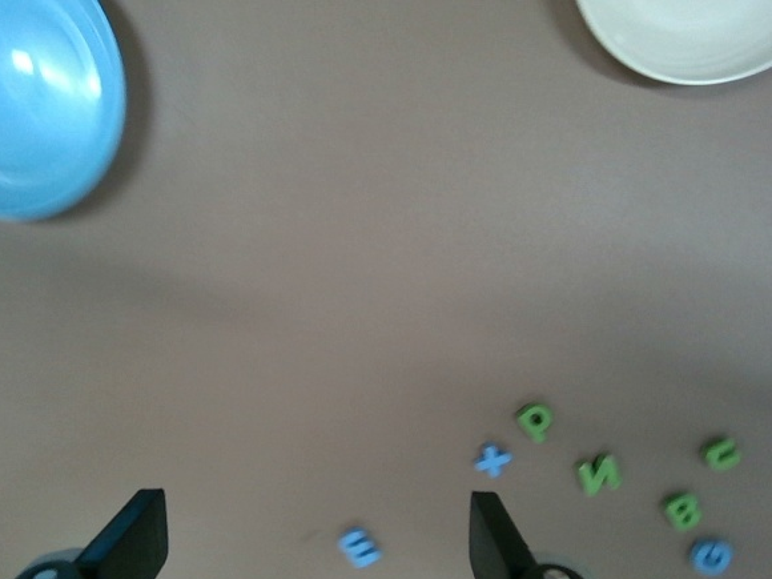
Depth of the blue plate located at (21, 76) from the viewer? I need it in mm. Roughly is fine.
In camera coordinates, the blue plate located at (21, 76) has a depth of 386 mm.
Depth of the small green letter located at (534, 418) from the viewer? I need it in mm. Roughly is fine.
In camera coordinates, the small green letter located at (534, 418) has a depth of 449 mm.
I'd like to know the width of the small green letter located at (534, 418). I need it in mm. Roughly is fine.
From the image, the width of the small green letter located at (534, 418) is estimated at 29 mm.
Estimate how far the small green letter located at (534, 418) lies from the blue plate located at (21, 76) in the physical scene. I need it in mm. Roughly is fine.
Straight-line distance, the blue plate located at (21, 76) to the small green letter located at (534, 418): 494 mm.
